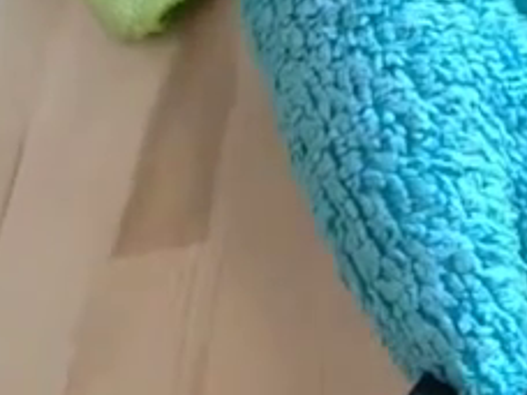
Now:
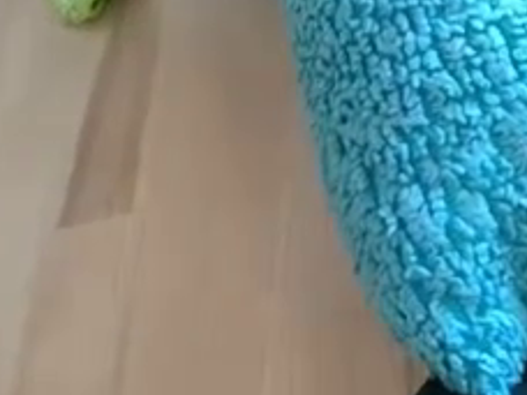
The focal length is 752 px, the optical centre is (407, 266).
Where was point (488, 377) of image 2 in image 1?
moved
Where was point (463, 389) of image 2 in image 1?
on the gripper
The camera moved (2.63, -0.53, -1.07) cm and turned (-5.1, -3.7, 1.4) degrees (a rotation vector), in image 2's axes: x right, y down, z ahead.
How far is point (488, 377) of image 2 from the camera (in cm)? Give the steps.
In image 1: it moved, so can't triangulate
Estimated depth ≈ 9.3 cm
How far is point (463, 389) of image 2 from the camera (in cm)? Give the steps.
In image 1: it moves with the camera, so can't triangulate
Estimated depth ≈ 9.2 cm
